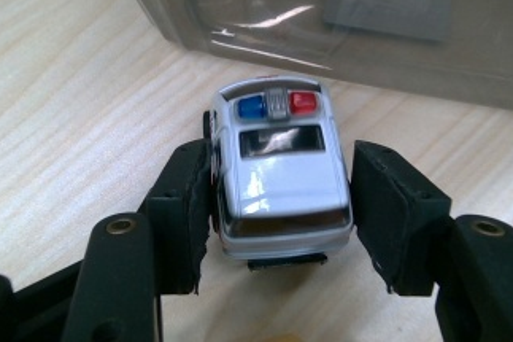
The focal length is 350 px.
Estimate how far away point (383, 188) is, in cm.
8.0
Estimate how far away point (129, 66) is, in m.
0.142
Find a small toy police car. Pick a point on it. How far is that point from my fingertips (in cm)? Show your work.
Where the fingertips would meet: at (285, 170), depth ≈ 11.2 cm
Small toy police car: at (278, 175), depth ≈ 8.6 cm
Forward = object depth - fingertip depth = 8.6 - 11.2 = -2.6 cm
Right of the fingertips ≈ -0.4 cm
Down from the fingertips ≈ 0.0 cm
Total distance = √(forward² + right² + down²) = √((-2.6)² + (-0.4)² + 0.0²) = 2.6 cm
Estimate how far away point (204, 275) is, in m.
0.115
